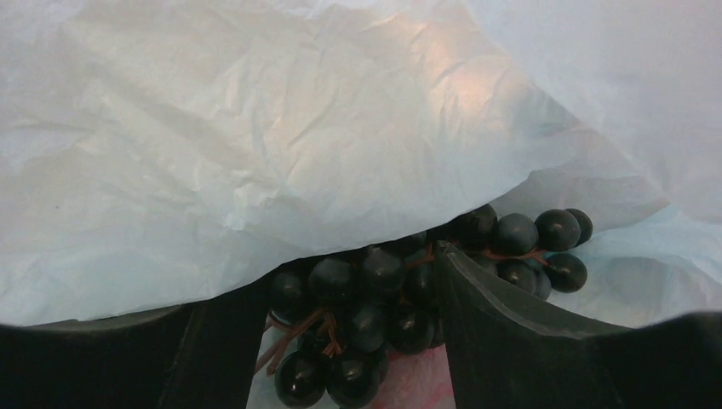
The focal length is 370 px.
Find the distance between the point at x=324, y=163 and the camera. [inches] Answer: The point at x=324, y=163 sits about 5 in away.
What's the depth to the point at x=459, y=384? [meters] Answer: Close to 0.11 m.
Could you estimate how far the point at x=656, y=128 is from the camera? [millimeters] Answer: That's 210 mm.
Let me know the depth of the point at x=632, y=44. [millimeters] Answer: About 228 mm from the camera.
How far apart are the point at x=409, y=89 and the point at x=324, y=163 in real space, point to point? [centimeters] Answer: About 5 cm apart.
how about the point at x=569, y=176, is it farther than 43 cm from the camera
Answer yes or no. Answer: no
